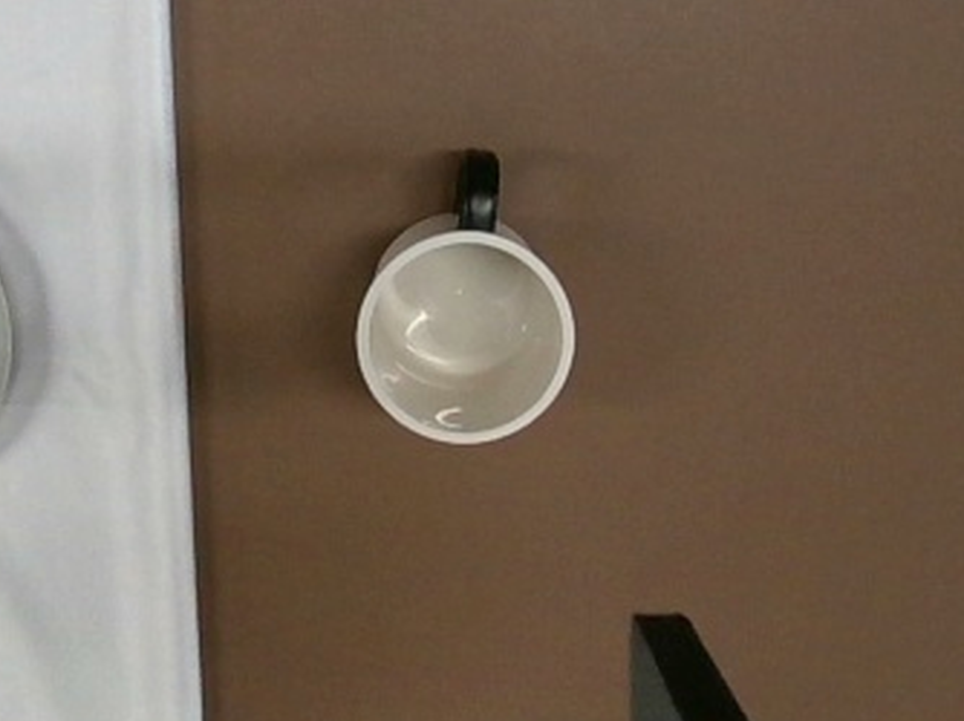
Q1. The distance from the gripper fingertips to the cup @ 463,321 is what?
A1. 410 millimetres

